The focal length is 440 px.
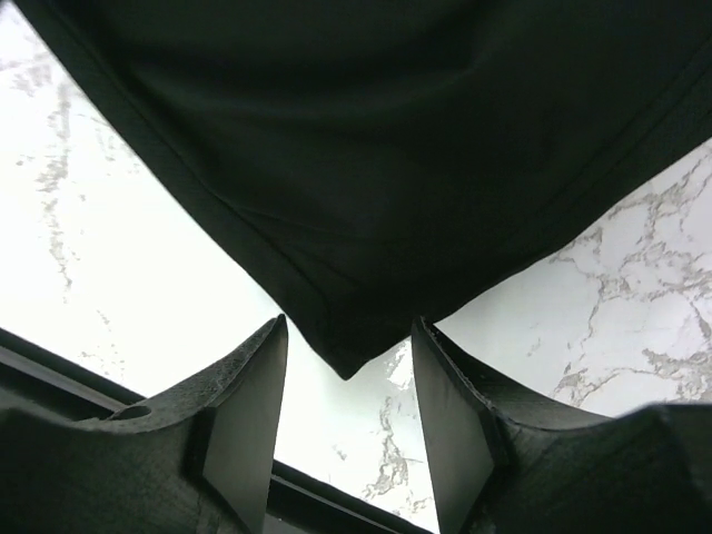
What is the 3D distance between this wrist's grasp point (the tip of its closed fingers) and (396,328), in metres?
0.02

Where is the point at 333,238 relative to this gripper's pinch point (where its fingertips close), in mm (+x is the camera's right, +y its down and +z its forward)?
(-5, -31, 6)

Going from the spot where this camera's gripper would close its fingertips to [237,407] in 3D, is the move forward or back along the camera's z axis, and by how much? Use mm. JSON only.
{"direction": "back", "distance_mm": 64}

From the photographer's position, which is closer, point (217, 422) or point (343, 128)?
point (217, 422)

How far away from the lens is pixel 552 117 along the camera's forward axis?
0.434 ft

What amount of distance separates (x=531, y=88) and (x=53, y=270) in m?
0.19

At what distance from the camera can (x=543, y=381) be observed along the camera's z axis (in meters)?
0.16

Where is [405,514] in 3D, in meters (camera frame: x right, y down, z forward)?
(0.022, 0.106, 0.186)

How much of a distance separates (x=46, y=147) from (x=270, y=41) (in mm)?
98

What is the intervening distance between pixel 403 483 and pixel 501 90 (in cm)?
15.5

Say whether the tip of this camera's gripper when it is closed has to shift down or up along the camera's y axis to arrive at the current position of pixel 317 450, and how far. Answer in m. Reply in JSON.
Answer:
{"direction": "down", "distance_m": 0.057}

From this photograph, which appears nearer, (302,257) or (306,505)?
(302,257)

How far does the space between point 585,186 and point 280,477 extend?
6.62 inches

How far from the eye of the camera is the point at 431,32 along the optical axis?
13.2 cm

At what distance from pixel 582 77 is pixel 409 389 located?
0.396 ft

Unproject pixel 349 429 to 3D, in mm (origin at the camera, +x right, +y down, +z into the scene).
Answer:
(-2, 67, 178)

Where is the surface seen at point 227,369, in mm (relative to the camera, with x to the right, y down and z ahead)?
(-29, 23, 98)

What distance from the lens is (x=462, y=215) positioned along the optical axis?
145 millimetres

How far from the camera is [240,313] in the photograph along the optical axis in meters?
0.17

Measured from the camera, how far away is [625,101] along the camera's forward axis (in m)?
0.13

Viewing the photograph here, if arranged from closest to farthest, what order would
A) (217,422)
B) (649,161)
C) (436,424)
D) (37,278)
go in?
(217,422) → (436,424) → (649,161) → (37,278)

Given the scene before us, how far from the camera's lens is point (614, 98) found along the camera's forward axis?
0.420ft

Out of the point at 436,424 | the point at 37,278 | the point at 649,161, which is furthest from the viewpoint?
the point at 37,278

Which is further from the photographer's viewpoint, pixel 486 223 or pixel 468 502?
pixel 486 223

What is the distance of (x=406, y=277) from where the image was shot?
6.05 inches

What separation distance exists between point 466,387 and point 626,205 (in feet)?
0.30

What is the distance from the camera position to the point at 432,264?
0.495 feet
